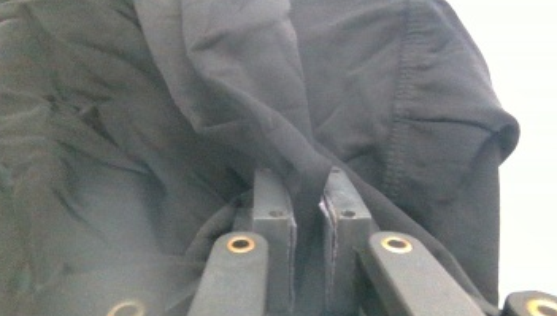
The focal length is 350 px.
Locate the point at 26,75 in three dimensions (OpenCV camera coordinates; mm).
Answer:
(-102, -33, 136)

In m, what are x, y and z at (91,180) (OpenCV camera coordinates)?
(-0.067, 0.008, 0.120)

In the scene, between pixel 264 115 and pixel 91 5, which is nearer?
pixel 264 115

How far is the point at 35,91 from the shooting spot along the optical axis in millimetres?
135

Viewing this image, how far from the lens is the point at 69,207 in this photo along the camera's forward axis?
111 mm

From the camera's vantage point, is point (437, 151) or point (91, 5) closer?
point (437, 151)

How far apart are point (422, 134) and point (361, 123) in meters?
0.021

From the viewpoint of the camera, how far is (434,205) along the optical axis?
110 mm

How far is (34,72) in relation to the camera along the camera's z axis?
0.449 feet

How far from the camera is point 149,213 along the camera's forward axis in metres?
0.117

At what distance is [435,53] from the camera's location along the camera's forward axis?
131mm

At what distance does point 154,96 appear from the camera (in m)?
0.134

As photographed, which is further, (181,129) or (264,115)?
(181,129)

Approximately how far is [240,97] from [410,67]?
0.224 ft

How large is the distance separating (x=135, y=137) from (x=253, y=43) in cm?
5.7

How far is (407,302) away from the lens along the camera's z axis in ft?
0.182

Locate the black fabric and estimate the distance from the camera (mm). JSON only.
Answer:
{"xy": [129, 97], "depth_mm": 136}

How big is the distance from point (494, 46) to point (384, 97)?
0.390ft
